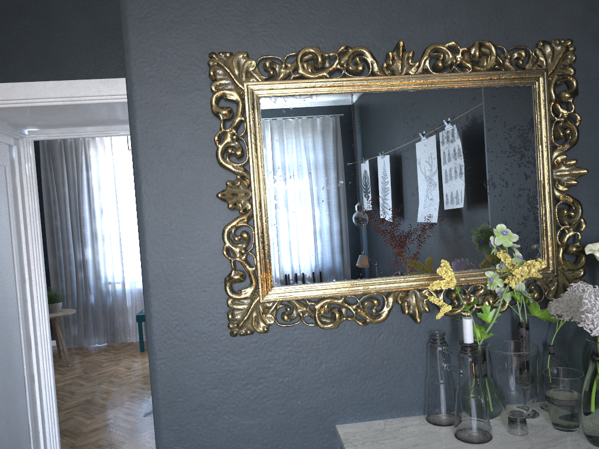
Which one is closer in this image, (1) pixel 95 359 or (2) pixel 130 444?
(2) pixel 130 444

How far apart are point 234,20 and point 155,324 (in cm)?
86

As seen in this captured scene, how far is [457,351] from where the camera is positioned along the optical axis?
1.38m

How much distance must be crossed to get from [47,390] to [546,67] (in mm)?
3371

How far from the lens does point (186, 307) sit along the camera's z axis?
143 cm

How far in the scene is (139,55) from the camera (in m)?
1.39

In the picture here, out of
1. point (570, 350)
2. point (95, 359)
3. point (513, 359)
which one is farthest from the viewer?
point (95, 359)

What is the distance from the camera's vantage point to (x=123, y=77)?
2.49m

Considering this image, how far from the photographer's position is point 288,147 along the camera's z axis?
4.66ft

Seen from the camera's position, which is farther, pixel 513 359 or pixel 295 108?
pixel 295 108

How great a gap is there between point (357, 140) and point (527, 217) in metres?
0.55

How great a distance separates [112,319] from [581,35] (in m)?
6.58

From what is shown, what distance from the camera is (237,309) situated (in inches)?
55.8

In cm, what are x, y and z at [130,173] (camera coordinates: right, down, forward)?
(-225, -78, 688)

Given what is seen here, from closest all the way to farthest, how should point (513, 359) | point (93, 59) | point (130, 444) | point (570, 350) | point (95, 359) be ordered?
point (513, 359) → point (570, 350) → point (93, 59) → point (130, 444) → point (95, 359)

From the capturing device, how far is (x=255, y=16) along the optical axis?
4.67 feet

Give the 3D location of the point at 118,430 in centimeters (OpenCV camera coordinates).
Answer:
(-140, 153, 401)

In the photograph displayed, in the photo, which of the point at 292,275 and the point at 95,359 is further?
the point at 95,359

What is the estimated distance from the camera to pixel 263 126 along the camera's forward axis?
1.41 m

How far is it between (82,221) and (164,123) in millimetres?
6011

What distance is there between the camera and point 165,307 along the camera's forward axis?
1.42 m

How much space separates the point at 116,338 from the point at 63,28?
5.27 metres

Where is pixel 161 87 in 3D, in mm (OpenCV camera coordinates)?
(-374, -392, 1402)
